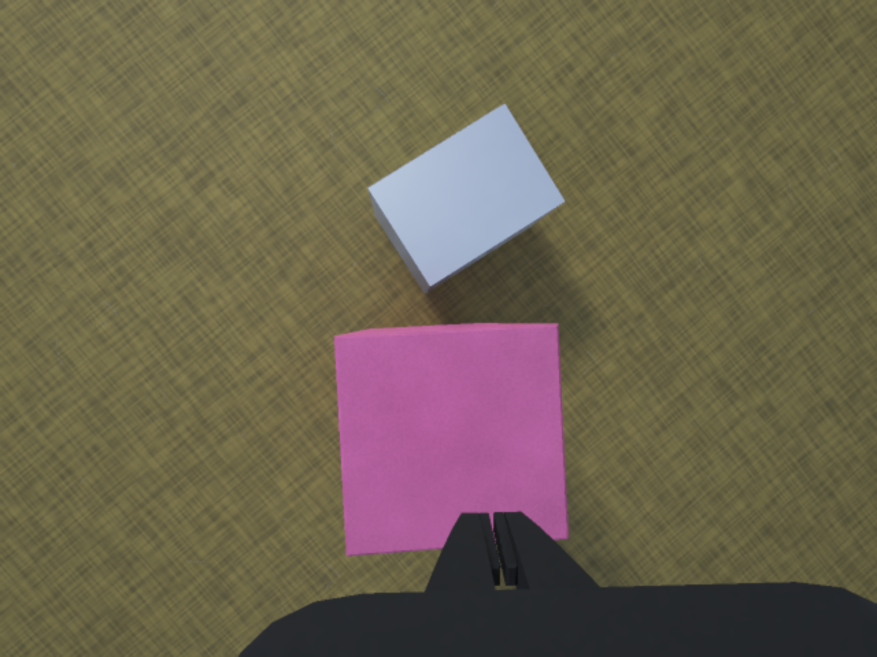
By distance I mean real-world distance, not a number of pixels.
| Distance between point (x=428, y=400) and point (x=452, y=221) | 5.2 inches |
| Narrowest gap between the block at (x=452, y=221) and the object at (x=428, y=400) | 0.8 inches |
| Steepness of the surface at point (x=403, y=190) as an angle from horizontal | 0° |
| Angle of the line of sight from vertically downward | 4° |
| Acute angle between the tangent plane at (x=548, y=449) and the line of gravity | 90° |
